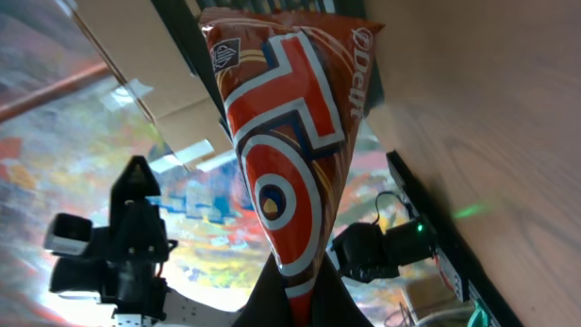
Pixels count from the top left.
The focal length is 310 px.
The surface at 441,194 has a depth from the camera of 430 mm.
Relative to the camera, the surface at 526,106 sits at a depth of 195 mm.
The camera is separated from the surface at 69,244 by 367 mm.
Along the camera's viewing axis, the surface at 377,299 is 1595 mm out.
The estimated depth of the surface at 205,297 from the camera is 1544 mm.
